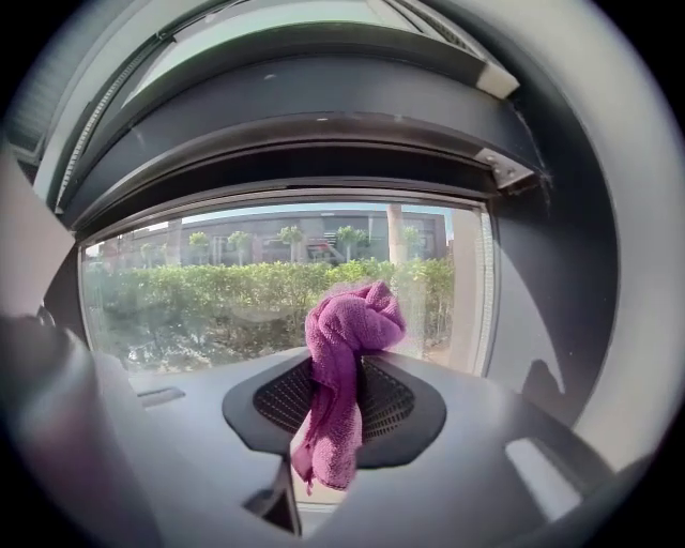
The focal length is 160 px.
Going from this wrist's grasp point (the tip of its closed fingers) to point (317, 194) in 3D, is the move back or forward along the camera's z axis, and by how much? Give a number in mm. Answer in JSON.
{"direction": "forward", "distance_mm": 31}

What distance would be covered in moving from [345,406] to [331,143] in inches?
6.99

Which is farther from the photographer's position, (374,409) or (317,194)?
(317,194)

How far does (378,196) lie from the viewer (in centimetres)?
14.2

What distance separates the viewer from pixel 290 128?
0.269 feet

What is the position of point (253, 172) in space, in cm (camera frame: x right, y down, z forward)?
(-6.9, -7.2, 10.4)

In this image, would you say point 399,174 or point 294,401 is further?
point 399,174

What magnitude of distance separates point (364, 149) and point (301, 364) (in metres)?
0.146

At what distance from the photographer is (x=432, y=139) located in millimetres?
88

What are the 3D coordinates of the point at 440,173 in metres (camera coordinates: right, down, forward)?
(0.080, -0.076, 0.109)

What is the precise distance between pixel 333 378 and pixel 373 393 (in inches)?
0.97

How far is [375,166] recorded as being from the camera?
0.351ft

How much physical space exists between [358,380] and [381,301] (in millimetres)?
53

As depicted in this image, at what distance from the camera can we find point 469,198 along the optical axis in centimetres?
12.8

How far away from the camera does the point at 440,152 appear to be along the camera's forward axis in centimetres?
10.0

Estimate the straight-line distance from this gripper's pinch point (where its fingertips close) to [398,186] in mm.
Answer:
133

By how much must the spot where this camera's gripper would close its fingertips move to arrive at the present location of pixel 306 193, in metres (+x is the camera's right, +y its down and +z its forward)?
(-0.025, -0.119, 0.028)

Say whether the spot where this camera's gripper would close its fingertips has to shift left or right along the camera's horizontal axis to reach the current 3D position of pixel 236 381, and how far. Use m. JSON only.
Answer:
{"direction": "left", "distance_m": 0.036}

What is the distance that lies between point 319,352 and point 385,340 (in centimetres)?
4.1

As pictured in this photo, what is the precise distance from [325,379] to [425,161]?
0.557 feet

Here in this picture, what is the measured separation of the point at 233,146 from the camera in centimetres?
8.7

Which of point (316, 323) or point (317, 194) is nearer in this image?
point (316, 323)

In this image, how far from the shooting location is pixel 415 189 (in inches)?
4.99

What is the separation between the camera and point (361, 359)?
3.45 inches

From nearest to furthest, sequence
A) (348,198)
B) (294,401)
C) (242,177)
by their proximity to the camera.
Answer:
(294,401)
(242,177)
(348,198)

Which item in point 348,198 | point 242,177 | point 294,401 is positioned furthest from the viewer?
point 348,198

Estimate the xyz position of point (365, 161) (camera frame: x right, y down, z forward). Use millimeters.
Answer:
(17, -78, 105)
